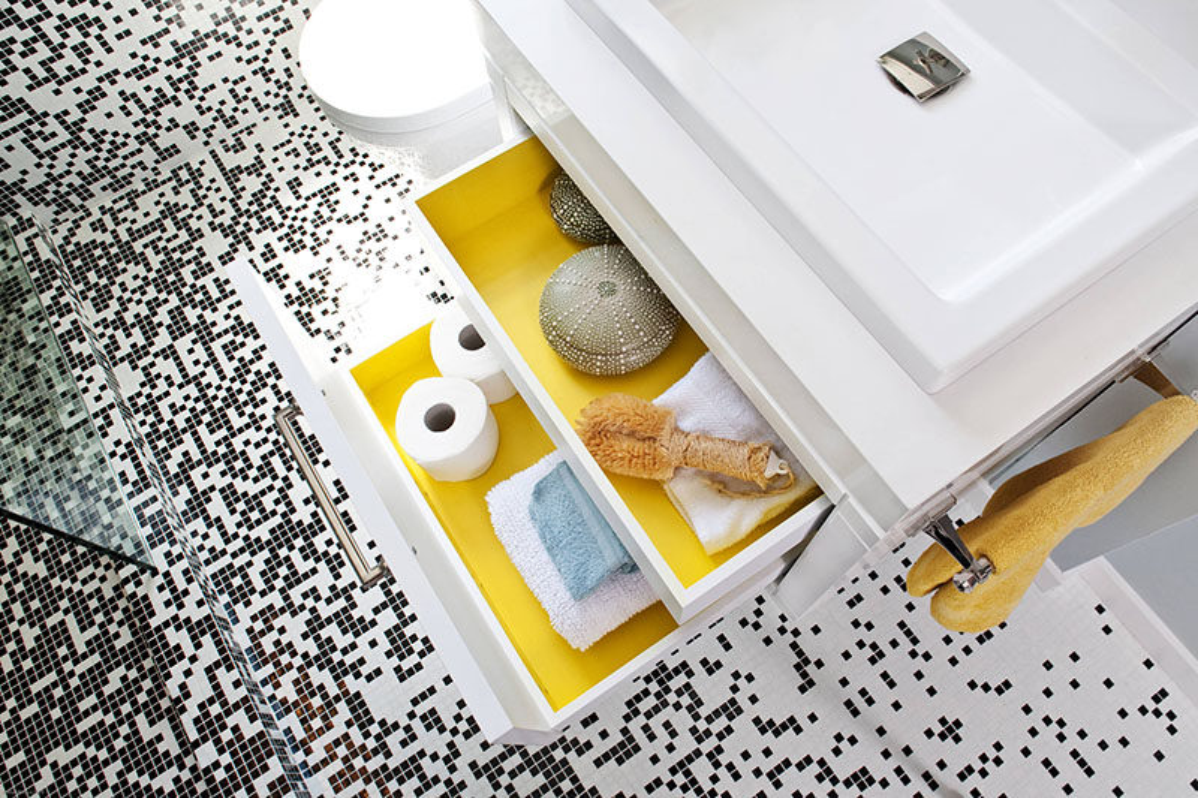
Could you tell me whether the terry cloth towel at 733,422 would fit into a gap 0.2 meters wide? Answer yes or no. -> yes
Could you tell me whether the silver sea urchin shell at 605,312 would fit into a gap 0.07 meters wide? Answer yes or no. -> no
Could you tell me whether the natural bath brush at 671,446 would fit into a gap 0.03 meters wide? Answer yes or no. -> no
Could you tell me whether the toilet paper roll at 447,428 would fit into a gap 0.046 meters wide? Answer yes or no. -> no
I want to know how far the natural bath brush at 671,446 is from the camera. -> around 1.18 meters
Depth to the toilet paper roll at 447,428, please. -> around 1.38 meters
